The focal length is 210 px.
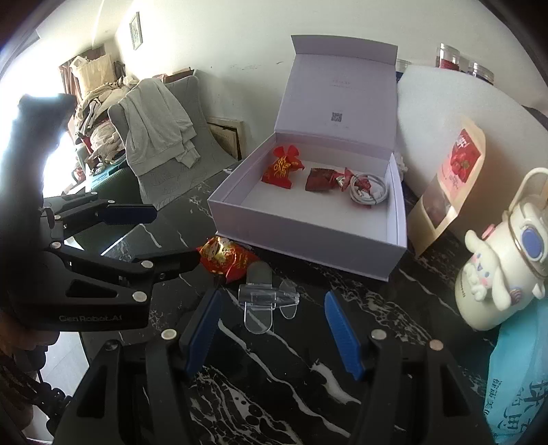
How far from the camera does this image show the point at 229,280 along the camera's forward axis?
0.207 metres

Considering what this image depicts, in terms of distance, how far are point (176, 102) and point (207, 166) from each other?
1.158ft

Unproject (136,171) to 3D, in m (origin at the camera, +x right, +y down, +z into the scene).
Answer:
(-0.560, -0.268, 0.706)

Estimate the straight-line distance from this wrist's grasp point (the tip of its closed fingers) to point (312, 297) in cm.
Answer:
9.5

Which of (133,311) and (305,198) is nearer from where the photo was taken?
(133,311)

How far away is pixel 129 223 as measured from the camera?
0.522 feet

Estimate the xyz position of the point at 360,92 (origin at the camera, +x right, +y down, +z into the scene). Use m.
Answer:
(0.166, -0.274, 0.305)

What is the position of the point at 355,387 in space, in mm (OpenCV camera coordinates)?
(75, 136, 144)

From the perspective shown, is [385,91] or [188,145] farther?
[188,145]

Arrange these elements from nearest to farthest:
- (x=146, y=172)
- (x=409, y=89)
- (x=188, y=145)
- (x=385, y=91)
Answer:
(x=409, y=89) < (x=385, y=91) < (x=146, y=172) < (x=188, y=145)

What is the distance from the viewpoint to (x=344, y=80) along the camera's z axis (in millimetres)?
313

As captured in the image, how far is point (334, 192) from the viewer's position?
0.316 metres

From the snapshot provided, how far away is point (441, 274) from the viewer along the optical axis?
208 millimetres

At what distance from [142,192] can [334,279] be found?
846 millimetres

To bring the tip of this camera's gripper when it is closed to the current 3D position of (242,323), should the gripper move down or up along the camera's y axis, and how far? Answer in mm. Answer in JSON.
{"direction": "down", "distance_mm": 50}

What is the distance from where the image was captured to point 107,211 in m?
0.137

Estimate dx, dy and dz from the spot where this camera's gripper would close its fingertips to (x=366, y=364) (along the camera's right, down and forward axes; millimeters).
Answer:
(34, 12, -66)

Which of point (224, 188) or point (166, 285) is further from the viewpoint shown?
point (224, 188)

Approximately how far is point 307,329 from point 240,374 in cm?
7.8

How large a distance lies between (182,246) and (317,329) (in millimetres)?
199

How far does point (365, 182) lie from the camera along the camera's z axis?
297 millimetres

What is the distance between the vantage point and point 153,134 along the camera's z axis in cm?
69.7

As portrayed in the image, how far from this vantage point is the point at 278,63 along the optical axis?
1.779 ft

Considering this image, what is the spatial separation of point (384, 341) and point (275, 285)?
0.523ft

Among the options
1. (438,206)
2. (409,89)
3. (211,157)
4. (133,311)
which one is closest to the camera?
(133,311)

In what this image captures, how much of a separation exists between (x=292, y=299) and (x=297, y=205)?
5.89 inches

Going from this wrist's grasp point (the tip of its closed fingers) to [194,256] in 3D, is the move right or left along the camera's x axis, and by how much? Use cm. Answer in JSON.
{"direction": "left", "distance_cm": 5.7}
